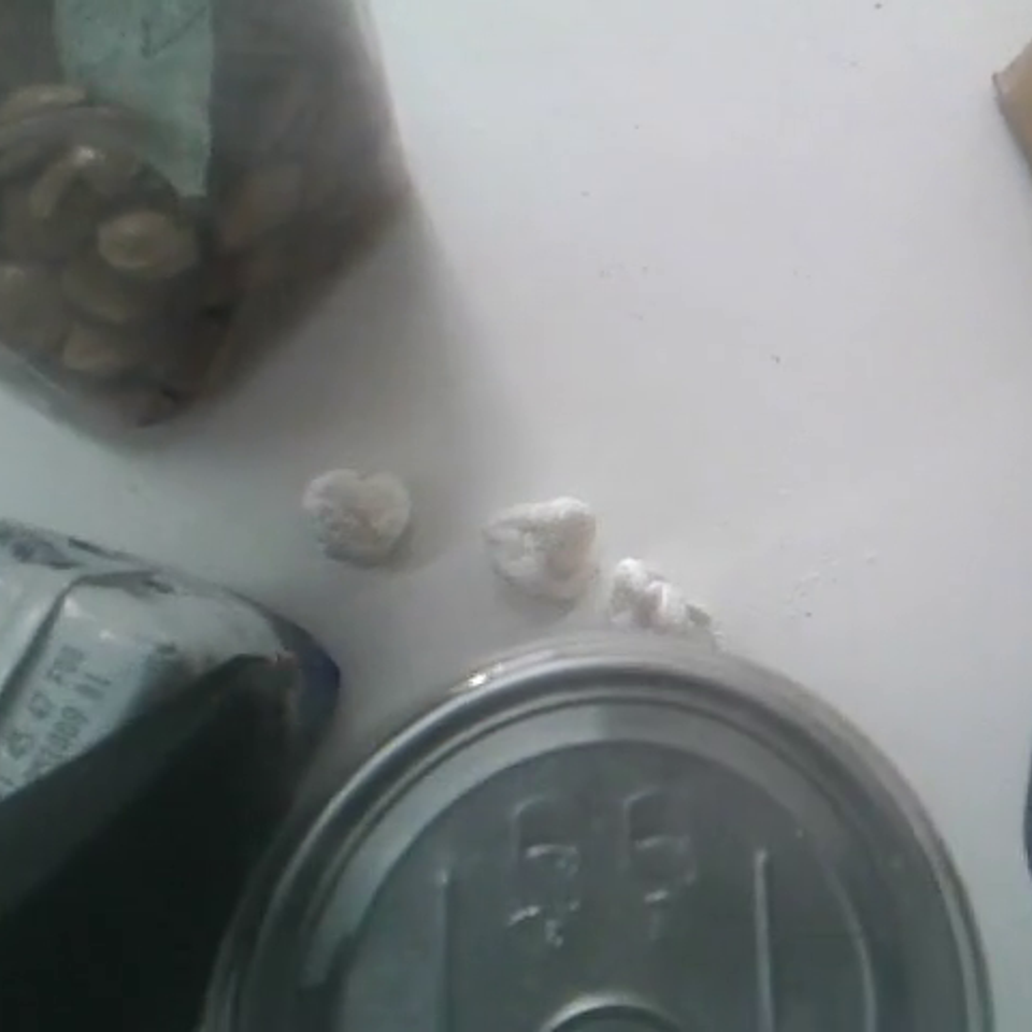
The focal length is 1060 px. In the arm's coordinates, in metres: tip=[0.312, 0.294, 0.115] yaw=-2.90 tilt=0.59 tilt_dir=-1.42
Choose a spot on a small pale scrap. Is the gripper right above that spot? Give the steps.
Small pale scrap: at (360, 510)
Spot straight below the gripper: (665, 752)
Error right in the image ≈ -0.057 m
Error up in the image ≈ 0.045 m
Image right, in the arm's axes = (cos(yaw), sin(yaw)) = (cos(-2.90), sin(-2.90)) = (-0.971, -0.239)
Image up, in the arm's axes = (-sin(yaw), cos(yaw)) = (0.239, -0.971)
Move = error right × image right + error up × image up = -0.057 × (-0.971, -0.239) + 0.045 × (0.239, -0.971) = (0.066, -0.030) m
New position = tip + move = (0.312, 0.294) + (0.066, -0.030) = (0.378, 0.264) m
Distance to move = √(0.066² + (-0.030)²) = 0.072 m
Lined up (within 0.02 m)? 0.072 ≥ 0.02, so no
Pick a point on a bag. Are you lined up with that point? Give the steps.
Bag: at (192, 155)
Spot straight below the gripper: (665, 752)
Error right in the image ≈ -0.082 m
Error up in the image ≈ 0.101 m
Image right, in the arm's axes = (cos(yaw), sin(yaw)) = (cos(-2.90), sin(-2.90)) = (-0.971, -0.239)
Image up, in the arm's axes = (-sin(yaw), cos(yaw)) = (0.239, -0.971)
Move = error right × image right + error up × image up = -0.082 × (-0.971, -0.239) + 0.101 × (0.239, -0.971) = (0.104, -0.078) m
New position = tip + move = (0.312, 0.294) + (0.104, -0.078) = (0.416, 0.216) m
Distance to move = √(0.104² + (-0.078)²) = 0.130 m
Lined up (within 0.02 m)? 0.130 ≥ 0.02, so no
